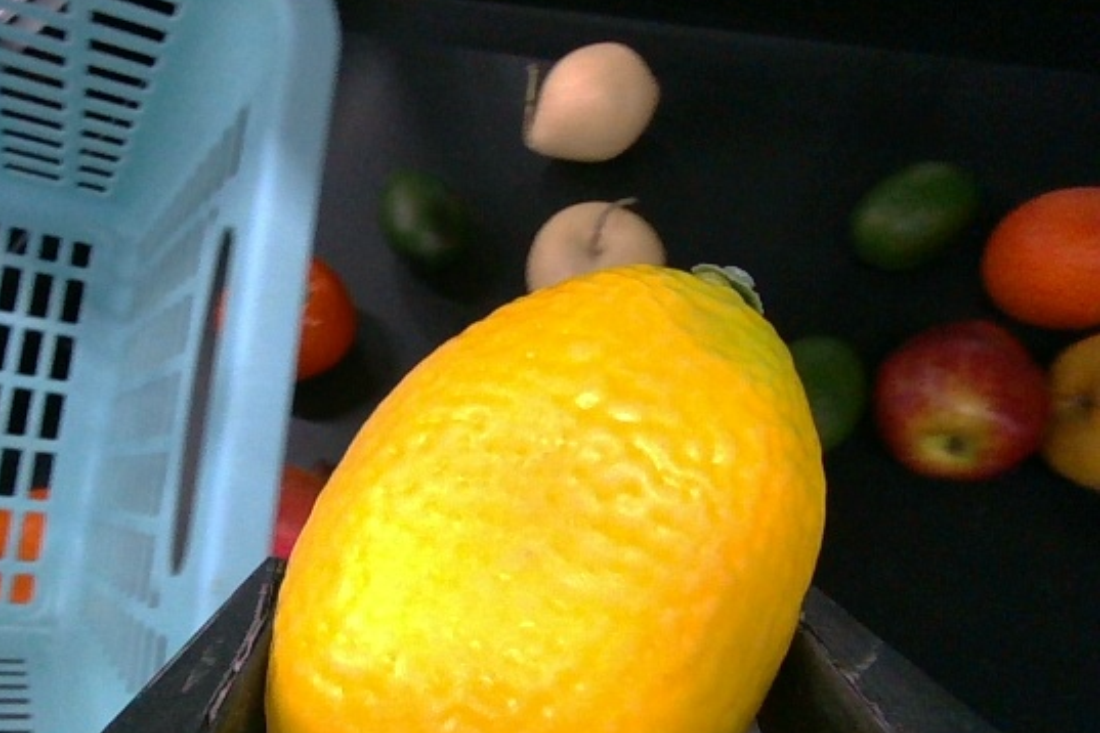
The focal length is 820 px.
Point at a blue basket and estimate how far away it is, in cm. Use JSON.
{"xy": [60, 109], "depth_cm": 31.3}
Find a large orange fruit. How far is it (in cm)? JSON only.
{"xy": [556, 553], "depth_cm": 7.0}
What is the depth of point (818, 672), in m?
0.076
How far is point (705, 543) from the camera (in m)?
0.071
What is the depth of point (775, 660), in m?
0.079
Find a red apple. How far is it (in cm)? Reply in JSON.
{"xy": [961, 394], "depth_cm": 40.9}
